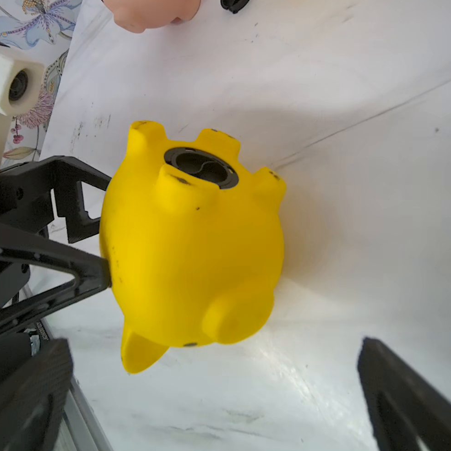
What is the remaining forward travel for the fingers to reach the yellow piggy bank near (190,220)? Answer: 47 mm
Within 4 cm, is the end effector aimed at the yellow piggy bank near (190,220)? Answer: yes
